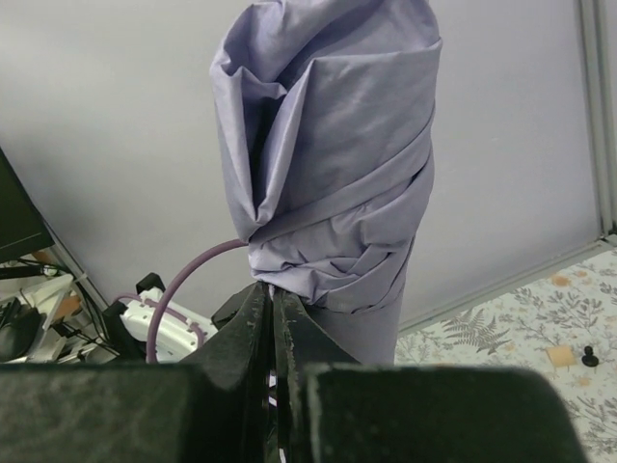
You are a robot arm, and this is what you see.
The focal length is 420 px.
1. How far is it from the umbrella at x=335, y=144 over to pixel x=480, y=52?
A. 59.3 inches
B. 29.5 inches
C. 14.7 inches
B
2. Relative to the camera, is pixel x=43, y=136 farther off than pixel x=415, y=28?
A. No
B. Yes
B
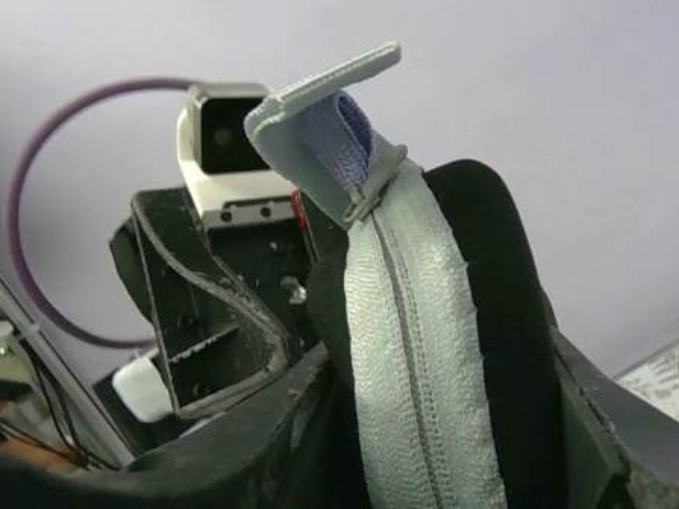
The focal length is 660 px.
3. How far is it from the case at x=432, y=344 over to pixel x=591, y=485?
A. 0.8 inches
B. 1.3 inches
B
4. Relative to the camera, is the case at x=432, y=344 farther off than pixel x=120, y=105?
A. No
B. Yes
A
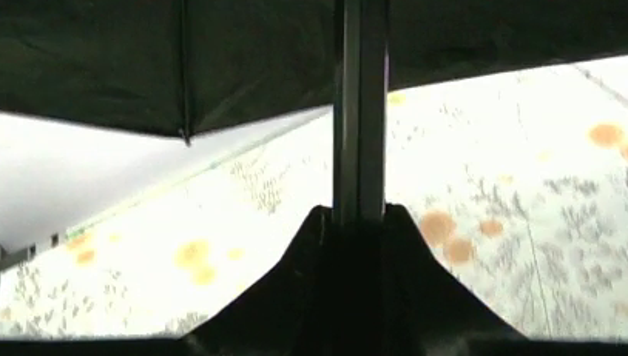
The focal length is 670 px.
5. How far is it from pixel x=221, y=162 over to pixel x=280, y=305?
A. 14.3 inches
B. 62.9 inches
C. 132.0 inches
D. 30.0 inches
D
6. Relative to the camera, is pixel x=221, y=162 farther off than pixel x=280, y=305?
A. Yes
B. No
A
